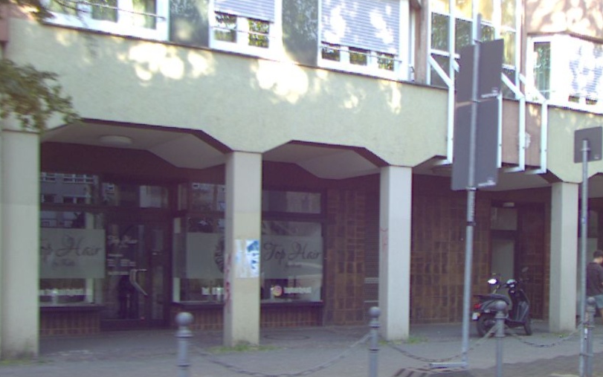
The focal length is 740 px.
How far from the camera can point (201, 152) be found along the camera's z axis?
12821 mm

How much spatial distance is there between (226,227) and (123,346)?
2454mm

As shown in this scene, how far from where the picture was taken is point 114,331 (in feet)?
43.8

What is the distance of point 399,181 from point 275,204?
4.65m

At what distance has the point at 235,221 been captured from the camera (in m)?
11.9

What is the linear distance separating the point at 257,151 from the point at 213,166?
90 cm

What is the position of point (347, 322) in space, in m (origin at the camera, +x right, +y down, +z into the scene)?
(0.99, 2.78, 15.75)

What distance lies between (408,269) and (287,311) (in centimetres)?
309

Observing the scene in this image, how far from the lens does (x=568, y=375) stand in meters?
9.44

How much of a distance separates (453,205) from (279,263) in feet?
15.7

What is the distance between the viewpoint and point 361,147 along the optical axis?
1346 cm

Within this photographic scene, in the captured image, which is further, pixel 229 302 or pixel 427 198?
pixel 427 198

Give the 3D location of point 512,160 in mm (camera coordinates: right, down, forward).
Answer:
(4348, -513, 15555)

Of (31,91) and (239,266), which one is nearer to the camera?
(31,91)

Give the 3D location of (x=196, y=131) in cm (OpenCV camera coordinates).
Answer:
(-168, -87, 1193)

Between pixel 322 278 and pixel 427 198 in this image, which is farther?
pixel 427 198

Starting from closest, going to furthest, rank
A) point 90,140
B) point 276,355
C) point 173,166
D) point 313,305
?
point 276,355
point 90,140
point 173,166
point 313,305

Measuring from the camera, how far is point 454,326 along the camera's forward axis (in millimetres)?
15614

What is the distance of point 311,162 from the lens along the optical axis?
1521cm

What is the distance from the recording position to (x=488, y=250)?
17.9 meters

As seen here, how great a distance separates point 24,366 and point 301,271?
698 cm

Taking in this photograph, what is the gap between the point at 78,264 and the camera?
12880mm

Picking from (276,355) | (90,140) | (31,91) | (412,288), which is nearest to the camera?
(31,91)
